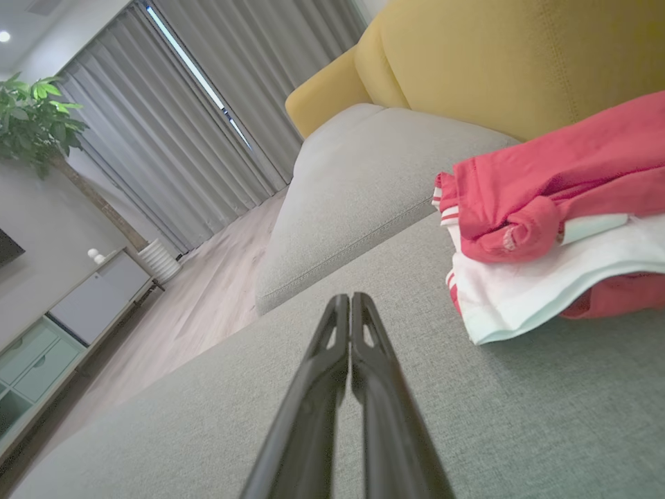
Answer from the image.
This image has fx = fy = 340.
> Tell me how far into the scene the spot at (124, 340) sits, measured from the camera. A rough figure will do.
Depth: 97 inches.
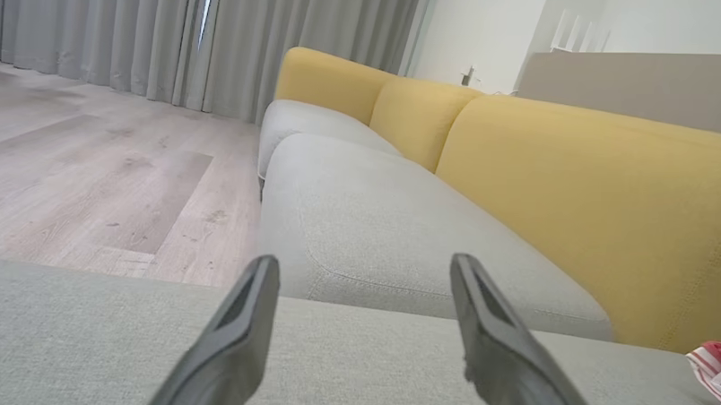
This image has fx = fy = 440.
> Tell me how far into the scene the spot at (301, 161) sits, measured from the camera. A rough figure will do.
Depth: 45 inches.
